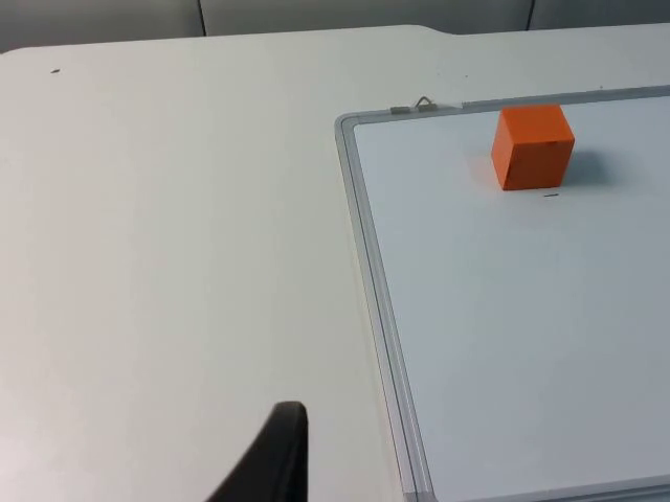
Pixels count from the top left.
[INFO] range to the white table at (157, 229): 532mm
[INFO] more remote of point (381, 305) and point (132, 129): point (132, 129)
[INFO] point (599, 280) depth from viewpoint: 481mm
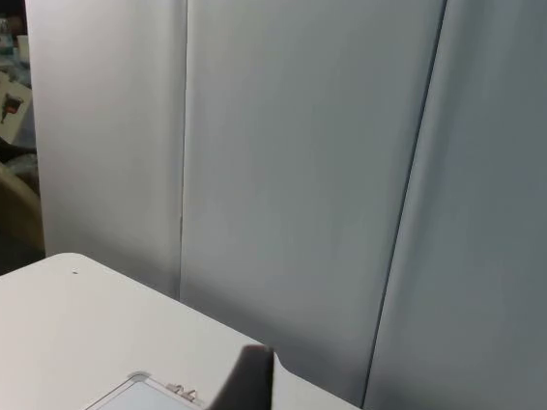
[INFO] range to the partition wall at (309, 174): 833mm
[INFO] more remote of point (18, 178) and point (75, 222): point (18, 178)
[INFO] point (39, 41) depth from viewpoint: 1106mm
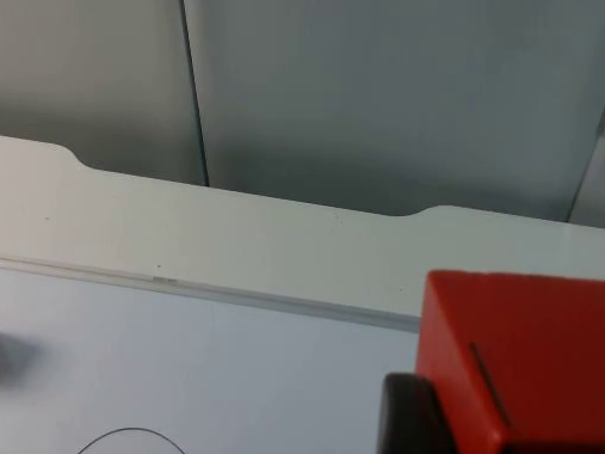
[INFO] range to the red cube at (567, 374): 93mm
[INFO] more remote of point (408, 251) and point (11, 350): point (408, 251)
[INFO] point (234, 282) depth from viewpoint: 672mm
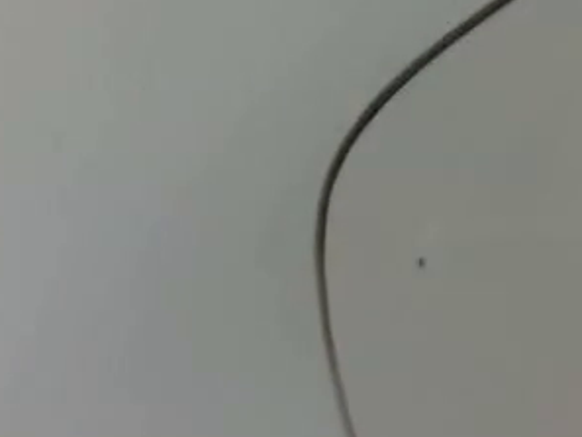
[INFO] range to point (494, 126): 175mm
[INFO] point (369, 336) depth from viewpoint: 175mm
